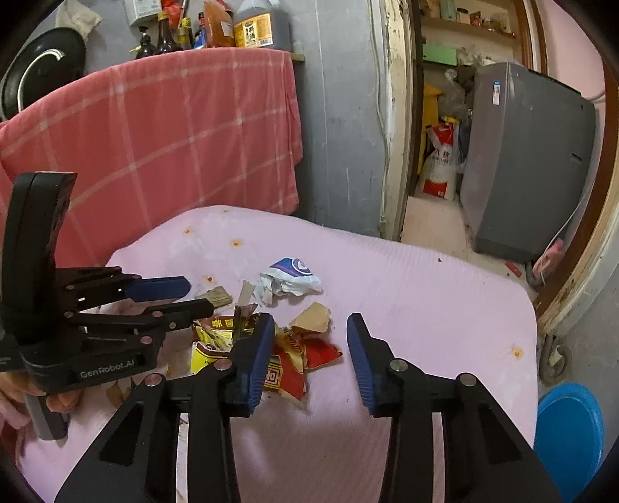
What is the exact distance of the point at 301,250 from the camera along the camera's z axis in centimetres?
22.4

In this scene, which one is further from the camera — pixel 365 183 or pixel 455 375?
pixel 365 183

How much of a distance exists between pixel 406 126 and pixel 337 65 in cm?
22.2

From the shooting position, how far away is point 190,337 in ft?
0.50

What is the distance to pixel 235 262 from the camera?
0.718 ft

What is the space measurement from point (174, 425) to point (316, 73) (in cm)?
64.5

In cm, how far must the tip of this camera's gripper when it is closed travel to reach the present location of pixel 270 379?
4.0

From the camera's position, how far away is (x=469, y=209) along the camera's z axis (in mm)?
956

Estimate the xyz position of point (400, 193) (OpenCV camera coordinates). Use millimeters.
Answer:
(256, -177, 600)

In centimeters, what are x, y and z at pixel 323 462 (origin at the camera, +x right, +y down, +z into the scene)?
(0.8, 10.3, 8.7)

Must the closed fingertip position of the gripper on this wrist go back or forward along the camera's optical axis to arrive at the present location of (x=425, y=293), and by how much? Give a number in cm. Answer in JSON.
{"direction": "forward", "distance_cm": 3.9}

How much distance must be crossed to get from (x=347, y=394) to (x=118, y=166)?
333 mm

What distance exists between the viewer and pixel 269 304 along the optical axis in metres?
0.18

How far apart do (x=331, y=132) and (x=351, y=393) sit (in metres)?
0.58

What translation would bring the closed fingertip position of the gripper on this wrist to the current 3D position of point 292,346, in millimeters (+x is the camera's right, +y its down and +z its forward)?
(-10, 16, 5)

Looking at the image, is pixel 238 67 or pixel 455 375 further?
pixel 238 67

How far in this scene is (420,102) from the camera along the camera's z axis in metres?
0.95

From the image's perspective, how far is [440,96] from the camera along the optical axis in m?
1.01

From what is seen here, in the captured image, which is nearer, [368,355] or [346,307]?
[368,355]

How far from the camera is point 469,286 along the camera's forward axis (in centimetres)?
16.7

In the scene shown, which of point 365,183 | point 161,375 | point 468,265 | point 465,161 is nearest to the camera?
point 161,375

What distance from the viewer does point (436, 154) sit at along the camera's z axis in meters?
1.16

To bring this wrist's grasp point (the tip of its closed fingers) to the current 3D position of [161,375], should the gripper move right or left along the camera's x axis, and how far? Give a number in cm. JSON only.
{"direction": "left", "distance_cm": 5.3}

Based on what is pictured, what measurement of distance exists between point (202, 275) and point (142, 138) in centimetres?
20.5

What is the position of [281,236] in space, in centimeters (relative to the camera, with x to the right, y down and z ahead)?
(-2.7, -2.2, 24.3)

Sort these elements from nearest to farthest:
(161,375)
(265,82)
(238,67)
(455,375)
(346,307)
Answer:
(161,375) → (455,375) → (346,307) → (238,67) → (265,82)

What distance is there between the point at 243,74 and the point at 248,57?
0.04 meters
